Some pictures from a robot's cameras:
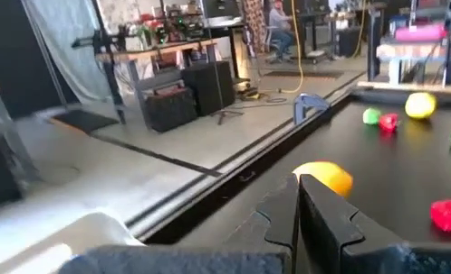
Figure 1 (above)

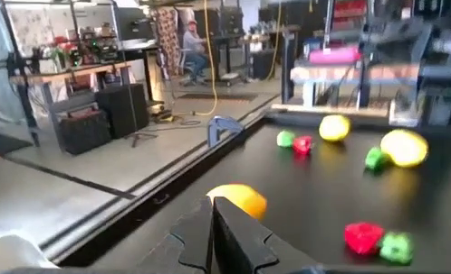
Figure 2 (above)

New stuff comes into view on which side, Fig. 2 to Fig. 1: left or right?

left

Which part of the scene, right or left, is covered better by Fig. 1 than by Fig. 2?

left

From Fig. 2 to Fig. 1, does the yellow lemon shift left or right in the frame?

right

